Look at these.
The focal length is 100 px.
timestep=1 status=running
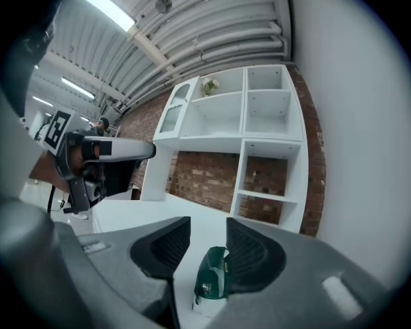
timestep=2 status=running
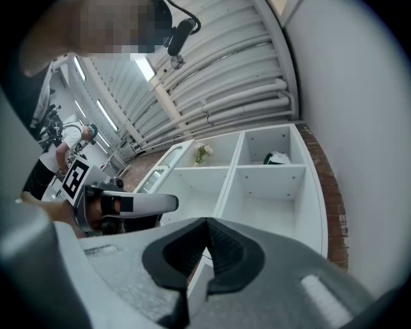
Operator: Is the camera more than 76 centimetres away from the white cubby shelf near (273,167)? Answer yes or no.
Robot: no
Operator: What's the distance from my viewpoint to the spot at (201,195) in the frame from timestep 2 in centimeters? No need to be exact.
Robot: 70 centimetres
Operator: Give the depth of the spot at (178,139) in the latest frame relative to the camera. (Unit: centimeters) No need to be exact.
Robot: 193 centimetres
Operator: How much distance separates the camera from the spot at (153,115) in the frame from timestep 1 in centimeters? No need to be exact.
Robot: 166 centimetres
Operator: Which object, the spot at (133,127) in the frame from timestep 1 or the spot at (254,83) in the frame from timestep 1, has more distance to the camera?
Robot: the spot at (133,127) in the frame from timestep 1
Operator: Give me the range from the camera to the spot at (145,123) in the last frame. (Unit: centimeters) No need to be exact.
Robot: 267 centimetres
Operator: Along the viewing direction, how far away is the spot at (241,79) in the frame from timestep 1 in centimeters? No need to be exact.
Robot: 68 centimetres
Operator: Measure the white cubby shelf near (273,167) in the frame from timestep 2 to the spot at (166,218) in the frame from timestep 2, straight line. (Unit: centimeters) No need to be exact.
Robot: 65 centimetres
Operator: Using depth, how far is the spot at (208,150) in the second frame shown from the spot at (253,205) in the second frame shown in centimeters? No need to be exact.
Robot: 47 centimetres
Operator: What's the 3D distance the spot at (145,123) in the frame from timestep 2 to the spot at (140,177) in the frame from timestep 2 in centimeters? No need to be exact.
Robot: 178 centimetres
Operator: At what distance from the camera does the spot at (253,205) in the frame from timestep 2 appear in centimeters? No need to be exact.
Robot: 49 centimetres
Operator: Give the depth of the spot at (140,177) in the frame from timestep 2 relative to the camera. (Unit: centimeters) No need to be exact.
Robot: 183 centimetres
